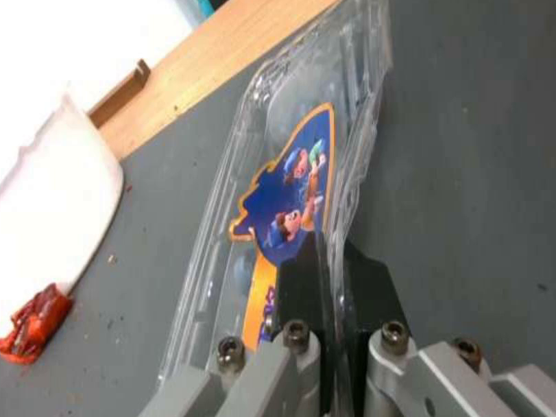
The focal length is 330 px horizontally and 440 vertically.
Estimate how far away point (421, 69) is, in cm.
19.6
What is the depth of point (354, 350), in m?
0.095
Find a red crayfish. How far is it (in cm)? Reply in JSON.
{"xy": [42, 315], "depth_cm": 28.1}
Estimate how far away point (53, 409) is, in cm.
24.0
